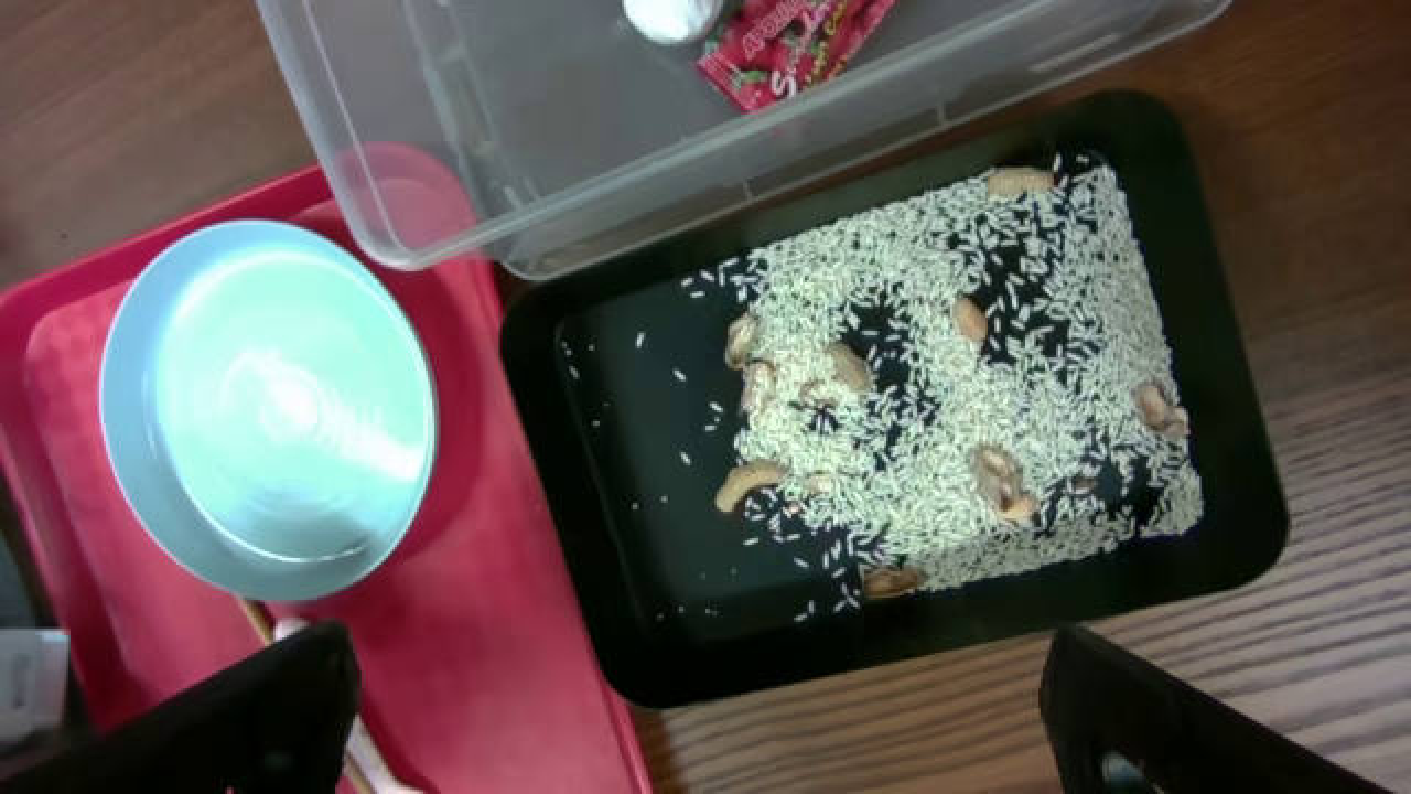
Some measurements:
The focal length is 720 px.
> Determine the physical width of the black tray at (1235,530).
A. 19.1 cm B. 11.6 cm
A.
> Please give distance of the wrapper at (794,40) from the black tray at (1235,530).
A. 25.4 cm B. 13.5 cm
A.
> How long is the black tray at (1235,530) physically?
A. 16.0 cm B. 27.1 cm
B.
